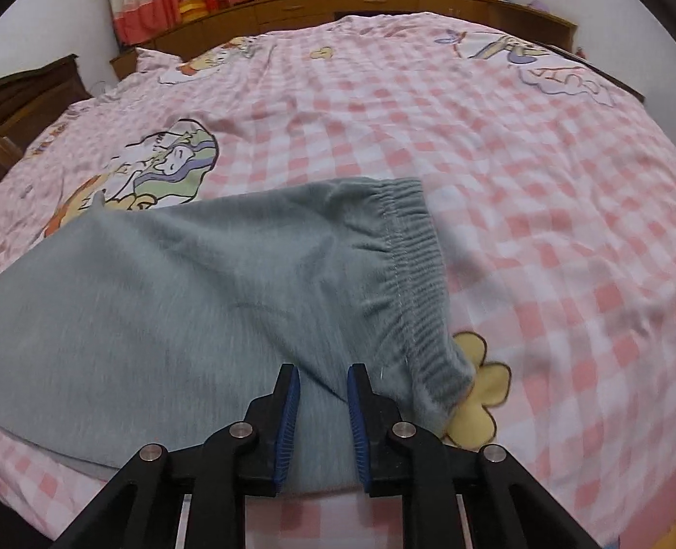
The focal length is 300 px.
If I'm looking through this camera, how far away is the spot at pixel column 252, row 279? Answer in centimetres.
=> 14 cm
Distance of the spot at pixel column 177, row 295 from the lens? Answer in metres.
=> 0.15 m
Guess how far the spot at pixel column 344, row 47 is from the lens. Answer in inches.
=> 18 in
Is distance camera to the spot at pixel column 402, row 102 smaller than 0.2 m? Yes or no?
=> no
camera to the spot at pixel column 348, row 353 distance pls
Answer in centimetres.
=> 12 cm
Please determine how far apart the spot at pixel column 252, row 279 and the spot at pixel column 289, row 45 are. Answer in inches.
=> 23 in
